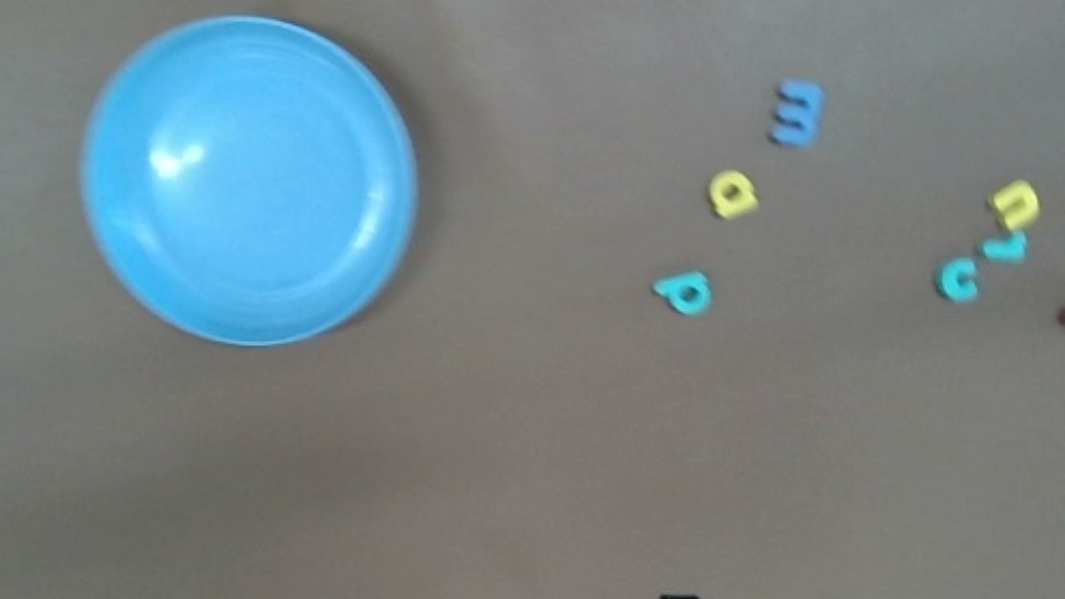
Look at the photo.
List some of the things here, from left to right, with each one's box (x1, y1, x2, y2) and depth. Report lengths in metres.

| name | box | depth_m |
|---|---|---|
| blue plate | [82, 17, 417, 346] | 0.518 |
| yellow letter | [709, 170, 758, 219] | 0.524 |
| yellow letter | [988, 180, 1039, 232] | 0.520 |

